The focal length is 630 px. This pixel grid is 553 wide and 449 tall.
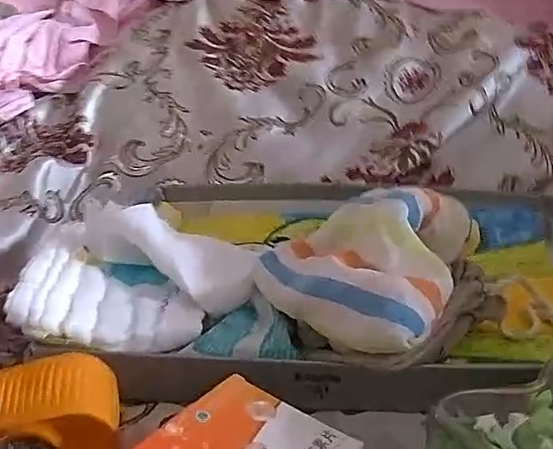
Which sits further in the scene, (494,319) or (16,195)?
(16,195)

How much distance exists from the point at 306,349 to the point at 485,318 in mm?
118

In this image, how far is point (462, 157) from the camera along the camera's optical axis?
23.93 inches

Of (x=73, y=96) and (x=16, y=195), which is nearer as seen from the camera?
(x=16, y=195)

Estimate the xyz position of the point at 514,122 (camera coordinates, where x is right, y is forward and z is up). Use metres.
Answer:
(0.245, 0.626, 0.114)

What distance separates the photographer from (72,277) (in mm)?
371

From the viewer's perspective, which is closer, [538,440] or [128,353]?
[538,440]

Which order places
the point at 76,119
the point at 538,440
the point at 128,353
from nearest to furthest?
the point at 538,440 < the point at 128,353 < the point at 76,119

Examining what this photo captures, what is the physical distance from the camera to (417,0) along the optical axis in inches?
31.02

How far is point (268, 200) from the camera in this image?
0.57 meters

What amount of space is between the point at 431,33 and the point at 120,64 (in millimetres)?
379

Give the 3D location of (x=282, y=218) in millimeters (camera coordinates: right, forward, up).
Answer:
(5, 553, 6)

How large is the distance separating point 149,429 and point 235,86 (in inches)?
18.19

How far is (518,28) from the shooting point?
2.391ft

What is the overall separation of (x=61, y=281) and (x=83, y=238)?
0.04m

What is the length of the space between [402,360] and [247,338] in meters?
0.09

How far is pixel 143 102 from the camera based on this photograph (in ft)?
2.25

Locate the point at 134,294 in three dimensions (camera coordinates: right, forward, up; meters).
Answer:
(-0.085, 0.371, -0.041)

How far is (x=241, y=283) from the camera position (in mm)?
361

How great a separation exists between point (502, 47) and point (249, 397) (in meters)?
0.55

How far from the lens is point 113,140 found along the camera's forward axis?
0.65m

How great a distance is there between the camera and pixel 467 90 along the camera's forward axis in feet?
2.09

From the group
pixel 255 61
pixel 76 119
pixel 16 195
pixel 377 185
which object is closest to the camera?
pixel 16 195
